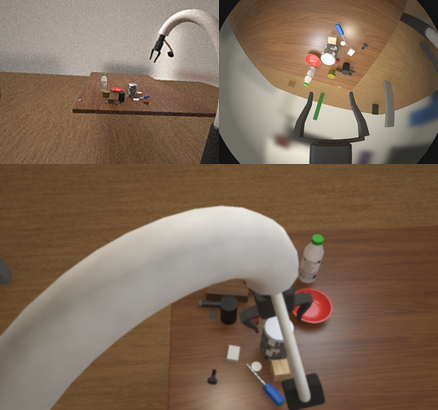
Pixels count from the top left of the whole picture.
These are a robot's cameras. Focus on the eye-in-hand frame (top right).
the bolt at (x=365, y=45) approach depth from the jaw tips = 26 cm.
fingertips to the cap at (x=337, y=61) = 35 cm.
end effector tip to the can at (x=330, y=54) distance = 22 cm.
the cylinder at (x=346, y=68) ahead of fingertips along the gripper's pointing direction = 27 cm.
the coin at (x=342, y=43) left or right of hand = Right.
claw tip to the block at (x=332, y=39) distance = 28 cm.
